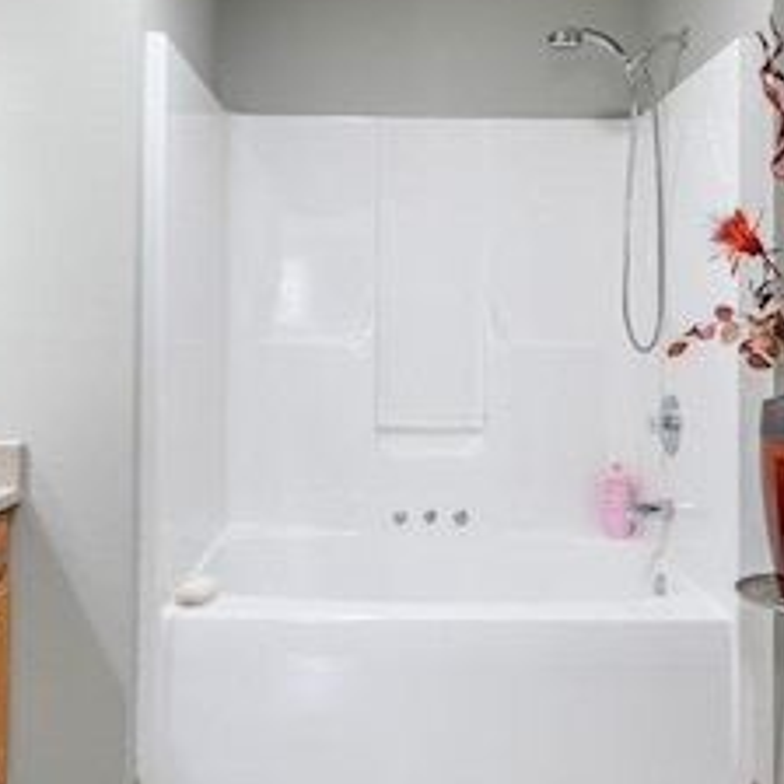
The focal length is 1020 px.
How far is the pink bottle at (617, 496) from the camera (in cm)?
346.3
